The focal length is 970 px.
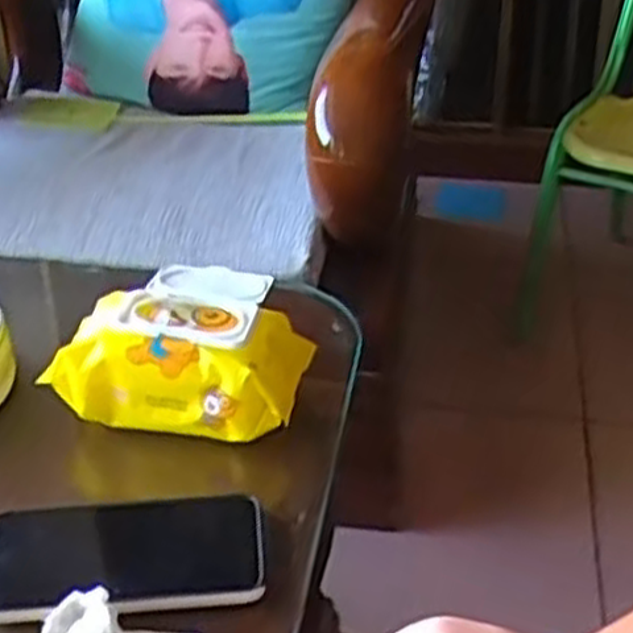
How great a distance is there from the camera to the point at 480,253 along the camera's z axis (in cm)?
141.7

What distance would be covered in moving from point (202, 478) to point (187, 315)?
11.6 centimetres

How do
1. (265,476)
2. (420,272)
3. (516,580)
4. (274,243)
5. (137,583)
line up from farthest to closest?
(420,272)
(516,580)
(274,243)
(265,476)
(137,583)

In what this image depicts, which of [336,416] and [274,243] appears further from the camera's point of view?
[274,243]

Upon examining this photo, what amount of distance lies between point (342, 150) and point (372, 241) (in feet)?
0.608

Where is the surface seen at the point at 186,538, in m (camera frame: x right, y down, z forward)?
(-0.078, 0.134, 0.587)

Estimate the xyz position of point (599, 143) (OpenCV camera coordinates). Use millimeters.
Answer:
(375, -230, 1280)

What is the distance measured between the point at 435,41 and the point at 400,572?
983 mm

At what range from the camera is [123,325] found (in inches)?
25.76

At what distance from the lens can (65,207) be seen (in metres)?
1.124

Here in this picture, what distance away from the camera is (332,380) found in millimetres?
707

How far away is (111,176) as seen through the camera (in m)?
1.172

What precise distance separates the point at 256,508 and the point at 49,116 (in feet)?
3.100

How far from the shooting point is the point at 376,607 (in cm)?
116.8

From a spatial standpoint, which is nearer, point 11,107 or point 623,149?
point 623,149

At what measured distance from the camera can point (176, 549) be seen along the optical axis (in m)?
0.578

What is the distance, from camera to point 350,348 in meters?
0.753

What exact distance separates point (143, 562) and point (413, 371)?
0.779 m

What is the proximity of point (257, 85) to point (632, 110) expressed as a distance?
1.712ft

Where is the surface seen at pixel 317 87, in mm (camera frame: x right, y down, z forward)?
(1, -241, 1017)

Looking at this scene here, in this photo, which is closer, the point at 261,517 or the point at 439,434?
the point at 261,517

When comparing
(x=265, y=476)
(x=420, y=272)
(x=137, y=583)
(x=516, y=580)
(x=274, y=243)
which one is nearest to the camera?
(x=137, y=583)

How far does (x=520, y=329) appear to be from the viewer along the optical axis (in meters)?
1.379
